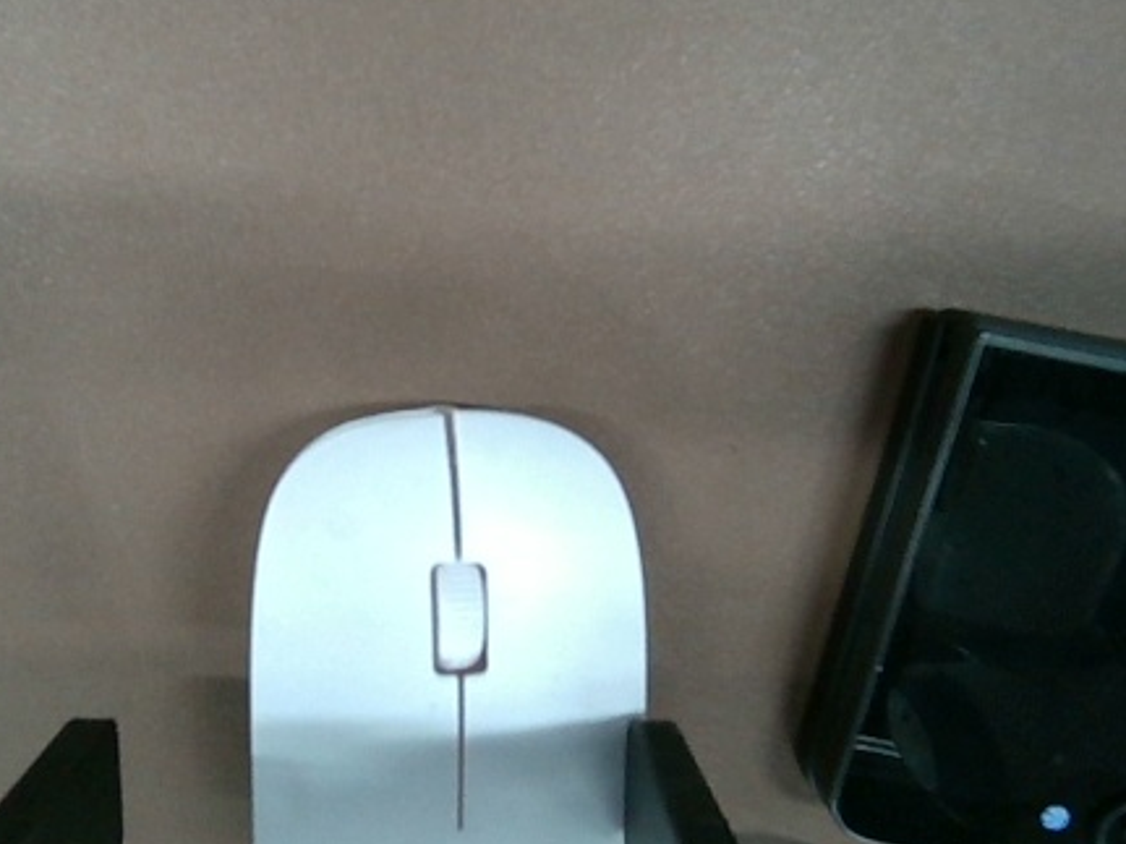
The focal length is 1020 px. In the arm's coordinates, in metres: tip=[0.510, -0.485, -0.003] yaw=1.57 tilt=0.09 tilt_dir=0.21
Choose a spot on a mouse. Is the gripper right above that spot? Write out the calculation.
Mouse: pixel (450, 688)
Spot straight below the gripper: (370, 793)
Offset right in the image ~ 0.013 m
Offset up in the image ~ 0.027 m
Image right, in the arm's axes = (cos(yaw), sin(yaw)) = (cos(1.57), sin(1.57)) = (0.001, 1.000)
Image up, in the arm's axes = (-sin(yaw), cos(yaw)) = (-1.000, 0.001)
Move = offset right * image right + offset up * image up = 0.013 * (0.001, 1.000) + 0.027 * (-1.000, 0.001) = (-0.027, 0.013) m
Target = tip + move = (0.510, -0.485) + (-0.027, 0.013) = (0.483, -0.472) m
Length of the move = sqrt((-0.027)**2 + 0.013**2) = 0.030 m
Lined up (within 0.02 m)? 0.030 >= 0.02, so no
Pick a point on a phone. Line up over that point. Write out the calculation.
Phone: pixel (1054, 649)
Spot straight below the gripper: (370, 793)
Offset right in the image ~ 0.105 m
Offset up in the image ~ 0.025 m
Image right, in the arm's axes = (cos(yaw), sin(yaw)) = (cos(1.57), sin(1.57)) = (0.001, 1.000)
Image up, in the arm's axes = (-sin(yaw), cos(yaw)) = (-1.000, 0.001)
Move = offset right * image right + offset up * image up = 0.105 * (0.001, 1.000) + 0.025 * (-1.000, 0.001) = (-0.025, 0.105) m
Target = tip + move = (0.510, -0.485) + (-0.025, 0.105) = (0.485, -0.380) m
Length of the move = sqrt((-0.025)**2 + 0.105**2) = 0.108 m
Lined up before the move (within 0.02 m)? 0.108 >= 0.02, so no
